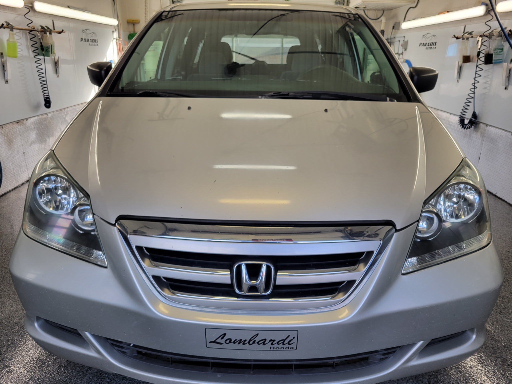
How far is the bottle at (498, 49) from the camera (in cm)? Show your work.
Edge pixels: (498, 32), (497, 63)
Actual span ≈ 30.9 cm
Span in the image = √((498 − 497)² + (63 − 32)²) = 31 px
Focal length ≈ 380 px
Distance from the camera = focal length × actual span / span in the image = 380 × 30.9 / 31 = 378.8 cm
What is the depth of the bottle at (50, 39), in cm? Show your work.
Edge pixels: (49, 27), (53, 56)
Actual span ≈ 33.2 cm
Span in the image = √((53 − 49)² + (56 − 27)²) = 29 px
Distance from the camera = focal length × actual span / span in the image = 380 × 33.2 / 29 = 435.0 cm
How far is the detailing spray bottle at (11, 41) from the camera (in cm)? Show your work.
Edge pixels: (9, 22), (11, 57)
Actual span ≈ 33.7 cm
Span in the image = √((11 − 9)² + (57 − 22)²) = 35 px
Distance from the camera = focal length × actual span / span in the image = 380 × 33.7 / 35 = 365.9 cm
